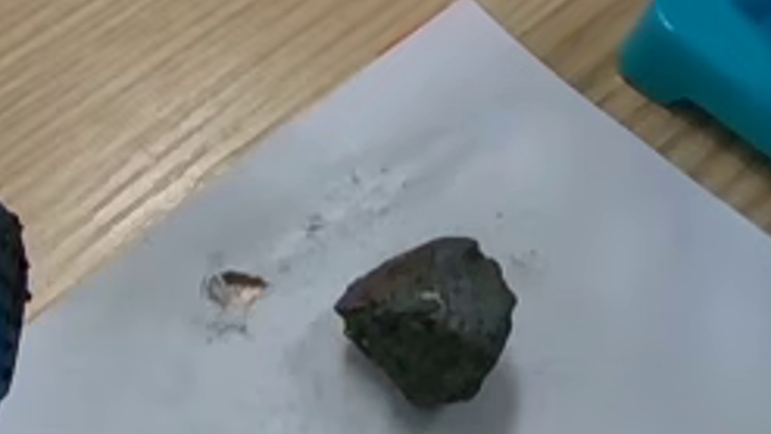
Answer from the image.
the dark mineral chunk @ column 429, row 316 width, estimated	0.023 meters.
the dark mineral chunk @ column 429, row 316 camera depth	0.176 meters.
